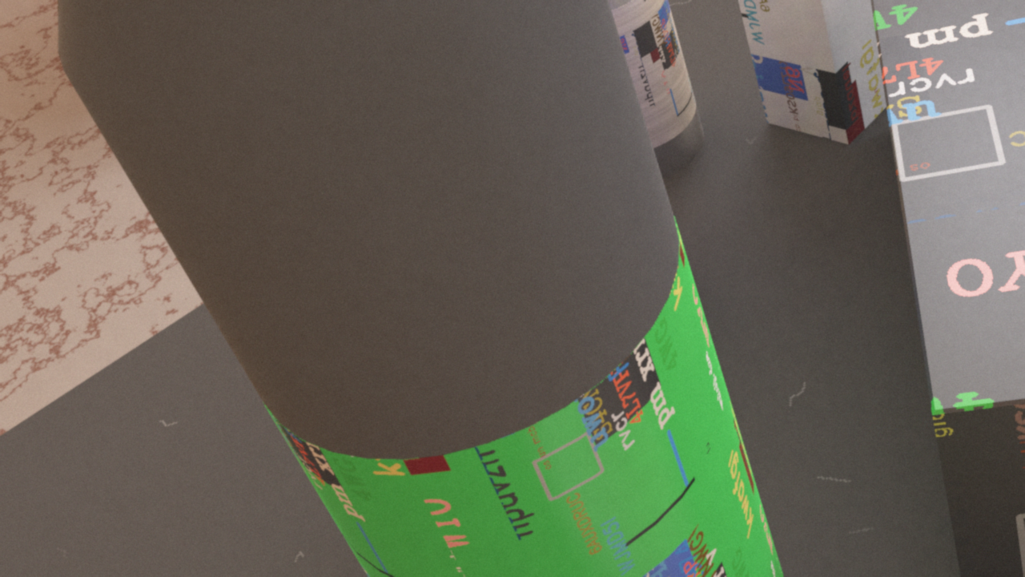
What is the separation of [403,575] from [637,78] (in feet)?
0.924

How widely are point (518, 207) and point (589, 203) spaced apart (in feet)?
0.051

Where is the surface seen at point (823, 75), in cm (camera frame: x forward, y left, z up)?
(51.2, -11.2, 7.6)

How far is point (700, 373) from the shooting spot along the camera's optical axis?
27.6 cm

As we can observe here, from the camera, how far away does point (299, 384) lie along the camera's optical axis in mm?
245

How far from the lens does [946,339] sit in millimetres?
340

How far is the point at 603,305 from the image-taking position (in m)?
0.243

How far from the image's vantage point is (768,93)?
54.0cm

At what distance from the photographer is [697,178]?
0.541m

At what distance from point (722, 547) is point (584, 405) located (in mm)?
63

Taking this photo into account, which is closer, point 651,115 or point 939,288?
point 939,288

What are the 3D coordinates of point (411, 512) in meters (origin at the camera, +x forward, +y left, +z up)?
(0.261, 0.019, -0.041)

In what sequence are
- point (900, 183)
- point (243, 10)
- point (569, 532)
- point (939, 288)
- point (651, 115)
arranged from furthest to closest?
1. point (651, 115)
2. point (900, 183)
3. point (939, 288)
4. point (569, 532)
5. point (243, 10)

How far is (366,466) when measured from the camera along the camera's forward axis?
255 millimetres

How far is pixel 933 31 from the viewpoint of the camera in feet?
1.425

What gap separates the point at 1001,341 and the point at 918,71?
4.57 inches

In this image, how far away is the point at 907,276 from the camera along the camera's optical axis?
46.8 centimetres

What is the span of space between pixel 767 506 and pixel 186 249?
0.233m

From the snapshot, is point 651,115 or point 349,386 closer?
point 349,386

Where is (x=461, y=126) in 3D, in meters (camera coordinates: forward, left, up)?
(0.210, 0.007, 0.024)

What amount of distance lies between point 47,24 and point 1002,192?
98.02 inches

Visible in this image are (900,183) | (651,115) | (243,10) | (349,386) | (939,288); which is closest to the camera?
(243,10)
